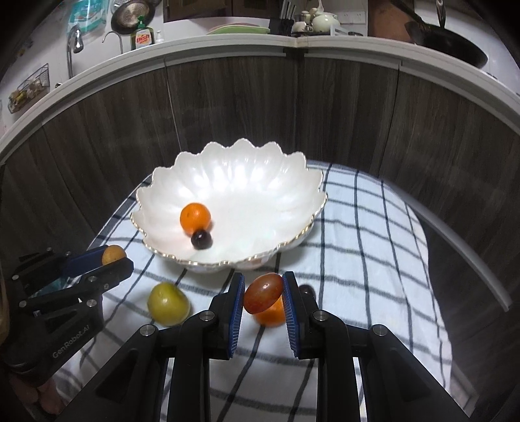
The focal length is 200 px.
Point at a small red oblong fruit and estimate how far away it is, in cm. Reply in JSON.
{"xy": [266, 289], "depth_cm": 10.7}
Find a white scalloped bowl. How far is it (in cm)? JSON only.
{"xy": [262, 197], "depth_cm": 34.6}
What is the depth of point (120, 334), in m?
0.172
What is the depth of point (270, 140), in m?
0.703
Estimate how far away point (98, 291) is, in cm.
9.1
